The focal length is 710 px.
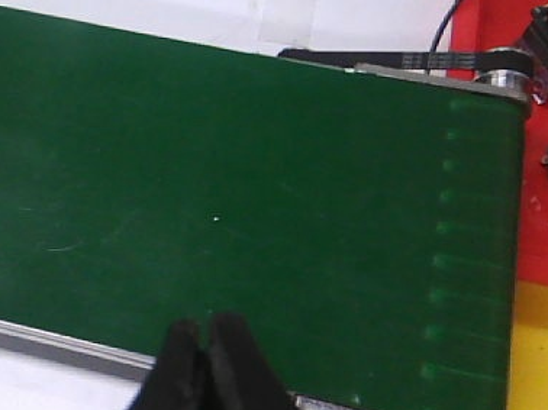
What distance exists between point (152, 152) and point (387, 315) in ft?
0.392

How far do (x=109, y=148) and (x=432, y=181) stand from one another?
0.140 meters

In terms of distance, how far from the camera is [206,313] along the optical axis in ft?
0.929

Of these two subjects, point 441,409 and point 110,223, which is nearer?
point 441,409

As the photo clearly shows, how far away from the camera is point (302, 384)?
0.900 ft

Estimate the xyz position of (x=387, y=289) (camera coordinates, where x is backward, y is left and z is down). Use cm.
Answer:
(-29.2, -4.5, 3.3)

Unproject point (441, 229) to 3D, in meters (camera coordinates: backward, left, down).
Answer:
(-0.303, -0.068, 0.010)

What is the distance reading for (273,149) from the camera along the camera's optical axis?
31.4cm

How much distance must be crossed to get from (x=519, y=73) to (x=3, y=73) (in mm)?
236

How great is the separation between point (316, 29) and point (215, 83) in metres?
0.123

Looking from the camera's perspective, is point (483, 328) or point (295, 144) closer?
point (483, 328)

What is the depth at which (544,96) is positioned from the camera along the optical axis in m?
0.398

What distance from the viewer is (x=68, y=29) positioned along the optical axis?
0.334 metres

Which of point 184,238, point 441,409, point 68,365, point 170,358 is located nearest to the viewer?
point 170,358

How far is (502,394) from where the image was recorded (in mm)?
279

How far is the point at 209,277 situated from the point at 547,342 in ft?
0.560

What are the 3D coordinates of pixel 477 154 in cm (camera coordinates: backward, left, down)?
(-31.7, -8.6, -2.2)

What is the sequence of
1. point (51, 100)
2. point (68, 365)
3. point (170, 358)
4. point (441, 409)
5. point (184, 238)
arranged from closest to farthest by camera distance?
point (170, 358) < point (441, 409) < point (184, 238) < point (51, 100) < point (68, 365)

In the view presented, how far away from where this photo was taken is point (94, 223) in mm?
296

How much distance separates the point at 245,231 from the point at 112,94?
0.296ft

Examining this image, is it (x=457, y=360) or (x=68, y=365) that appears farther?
(x=68, y=365)

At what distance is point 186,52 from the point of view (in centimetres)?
33.2

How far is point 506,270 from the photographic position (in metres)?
0.299
